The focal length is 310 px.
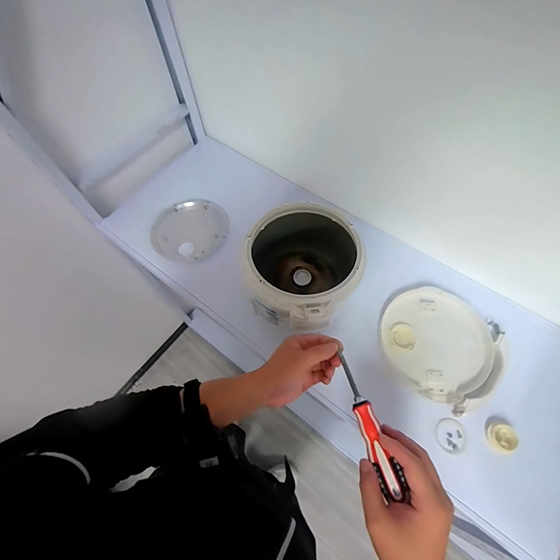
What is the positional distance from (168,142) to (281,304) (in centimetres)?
68.5

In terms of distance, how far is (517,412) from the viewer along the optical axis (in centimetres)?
60.5

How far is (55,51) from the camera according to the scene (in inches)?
22.68

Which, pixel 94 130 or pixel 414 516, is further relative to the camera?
pixel 94 130

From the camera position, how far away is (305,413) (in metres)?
1.422

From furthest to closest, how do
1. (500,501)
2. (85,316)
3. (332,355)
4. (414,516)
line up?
(85,316) > (500,501) > (332,355) > (414,516)

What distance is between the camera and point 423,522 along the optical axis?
0.985 ft

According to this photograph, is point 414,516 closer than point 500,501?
Yes

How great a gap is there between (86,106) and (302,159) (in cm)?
58.6

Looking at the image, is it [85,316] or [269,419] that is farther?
[269,419]

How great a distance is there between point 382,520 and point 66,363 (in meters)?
1.053

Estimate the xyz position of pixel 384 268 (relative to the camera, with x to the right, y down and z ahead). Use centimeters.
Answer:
(23.2, -2.6, 69.0)

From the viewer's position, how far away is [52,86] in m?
0.597

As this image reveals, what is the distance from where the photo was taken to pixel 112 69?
0.694m

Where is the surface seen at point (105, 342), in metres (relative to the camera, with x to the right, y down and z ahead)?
(-0.603, 0.217, 1.074)

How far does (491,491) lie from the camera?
589 millimetres

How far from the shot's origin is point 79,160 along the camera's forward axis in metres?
0.709

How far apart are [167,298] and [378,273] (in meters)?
0.849

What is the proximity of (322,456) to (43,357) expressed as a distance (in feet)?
3.593

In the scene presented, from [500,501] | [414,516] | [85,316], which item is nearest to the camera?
[414,516]

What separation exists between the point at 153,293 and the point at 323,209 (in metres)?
0.791

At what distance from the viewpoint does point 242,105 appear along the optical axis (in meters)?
0.866

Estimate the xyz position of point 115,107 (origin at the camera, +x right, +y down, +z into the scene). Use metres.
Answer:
(-0.394, -0.414, 0.745)
